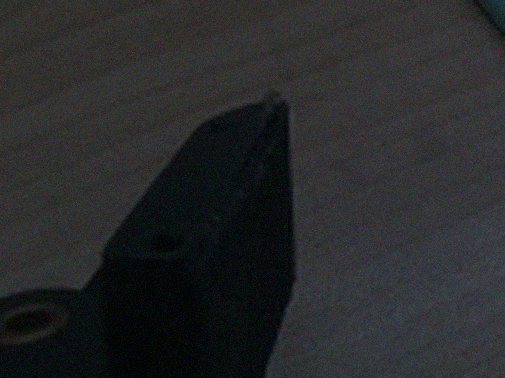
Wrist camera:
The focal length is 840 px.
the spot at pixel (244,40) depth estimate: 6.5 inches
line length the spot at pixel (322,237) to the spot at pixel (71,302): 3.2 inches
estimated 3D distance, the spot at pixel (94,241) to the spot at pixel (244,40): 1.8 inches
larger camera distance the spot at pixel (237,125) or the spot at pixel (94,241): the spot at pixel (94,241)
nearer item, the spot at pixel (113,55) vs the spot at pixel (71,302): the spot at pixel (71,302)
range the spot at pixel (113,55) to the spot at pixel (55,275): 1.7 inches
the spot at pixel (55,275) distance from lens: 6.0 inches
